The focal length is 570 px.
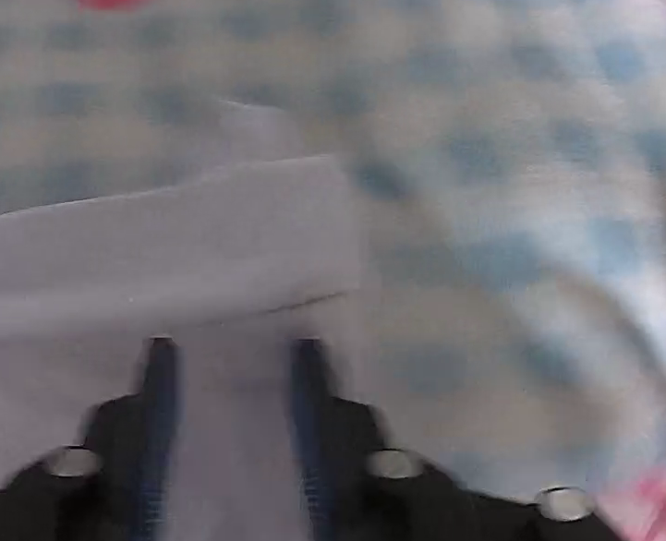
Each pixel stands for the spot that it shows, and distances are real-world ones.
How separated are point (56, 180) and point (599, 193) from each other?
169 millimetres

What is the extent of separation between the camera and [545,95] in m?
0.153

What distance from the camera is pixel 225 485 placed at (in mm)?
154

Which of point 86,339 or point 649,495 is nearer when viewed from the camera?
point 649,495

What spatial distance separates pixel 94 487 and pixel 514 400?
92 millimetres

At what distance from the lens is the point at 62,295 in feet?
0.555

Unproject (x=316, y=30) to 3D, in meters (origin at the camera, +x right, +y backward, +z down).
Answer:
(-0.004, -0.185, -0.083)

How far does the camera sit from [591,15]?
0.158 metres

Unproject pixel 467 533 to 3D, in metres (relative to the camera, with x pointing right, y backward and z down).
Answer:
(0.021, -0.076, 0.038)

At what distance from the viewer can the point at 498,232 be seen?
0.452ft

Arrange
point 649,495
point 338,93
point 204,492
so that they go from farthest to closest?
point 338,93 → point 204,492 → point 649,495

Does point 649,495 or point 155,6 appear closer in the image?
point 649,495

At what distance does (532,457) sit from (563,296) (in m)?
0.038

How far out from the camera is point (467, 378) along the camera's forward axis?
12.6cm

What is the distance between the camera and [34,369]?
16.4 centimetres

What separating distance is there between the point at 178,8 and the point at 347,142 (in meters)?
0.090

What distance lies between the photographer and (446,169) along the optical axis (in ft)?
0.519

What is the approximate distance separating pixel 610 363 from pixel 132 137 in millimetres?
163

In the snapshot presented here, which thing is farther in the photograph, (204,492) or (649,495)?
(204,492)

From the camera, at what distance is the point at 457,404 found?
0.129 m

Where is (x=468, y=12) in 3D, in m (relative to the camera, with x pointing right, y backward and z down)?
(0.048, -0.172, -0.084)

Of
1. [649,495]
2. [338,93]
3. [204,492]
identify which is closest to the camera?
[649,495]

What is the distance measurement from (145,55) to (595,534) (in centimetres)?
20.1
